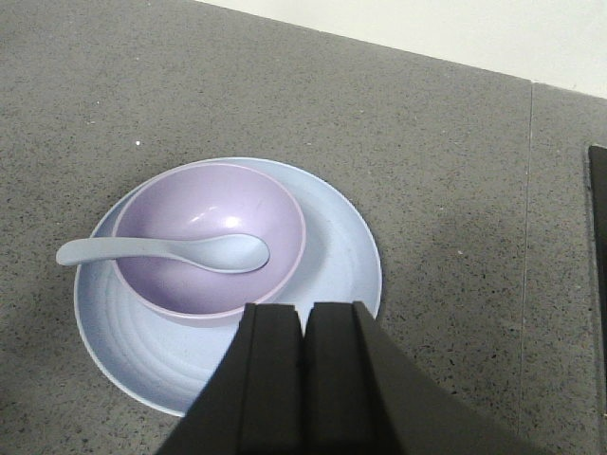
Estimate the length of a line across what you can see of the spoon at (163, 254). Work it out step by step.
True span ≈ 15.0 cm
Edge pixels: (56, 254), (268, 254)
Apparent span = 268 - 56 = 212 px
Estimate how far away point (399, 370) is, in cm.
8.4
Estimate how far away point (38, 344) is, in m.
0.333
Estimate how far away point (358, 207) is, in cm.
43.1
